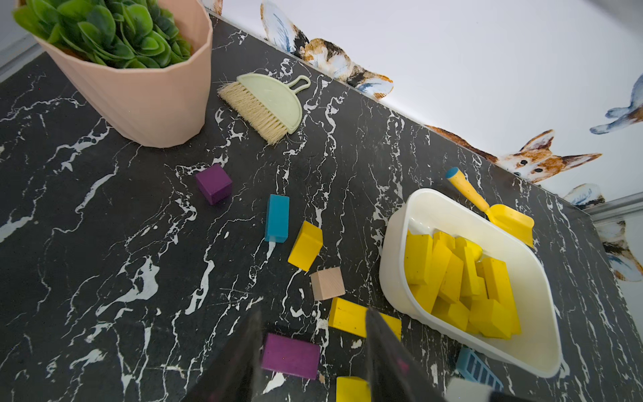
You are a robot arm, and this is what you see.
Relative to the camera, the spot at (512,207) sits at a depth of 47.1 cm.
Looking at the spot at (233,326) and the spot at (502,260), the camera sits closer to the spot at (233,326).
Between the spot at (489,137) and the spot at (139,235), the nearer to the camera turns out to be the spot at (139,235).
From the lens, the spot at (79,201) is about 23.4 cm away.
